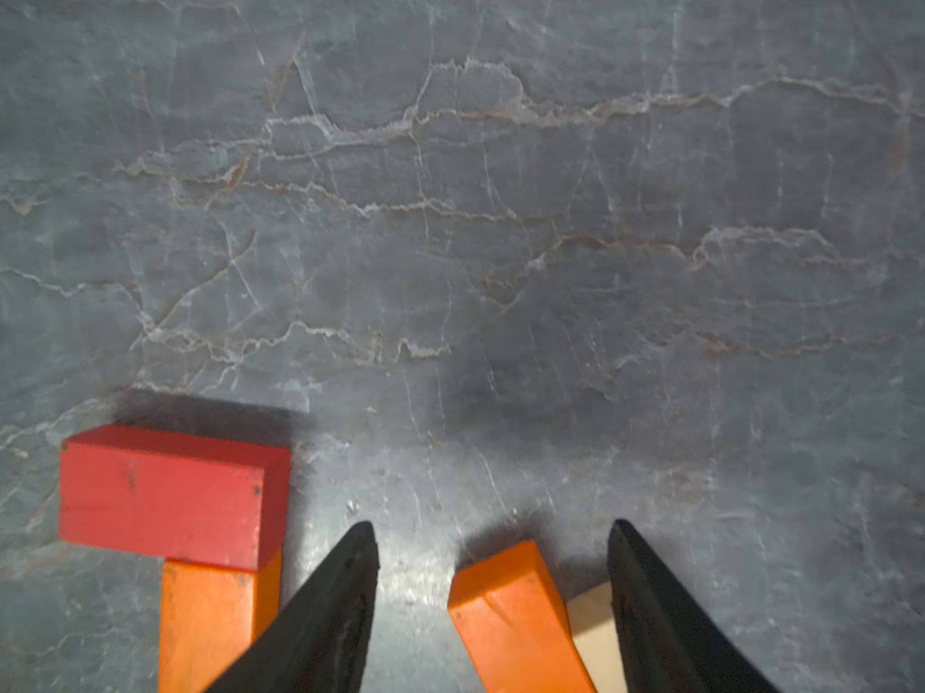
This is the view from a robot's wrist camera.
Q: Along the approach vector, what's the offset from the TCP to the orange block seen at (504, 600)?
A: 7 millimeters
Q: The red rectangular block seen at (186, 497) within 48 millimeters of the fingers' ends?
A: no
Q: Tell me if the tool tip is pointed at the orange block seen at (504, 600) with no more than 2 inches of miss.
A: yes
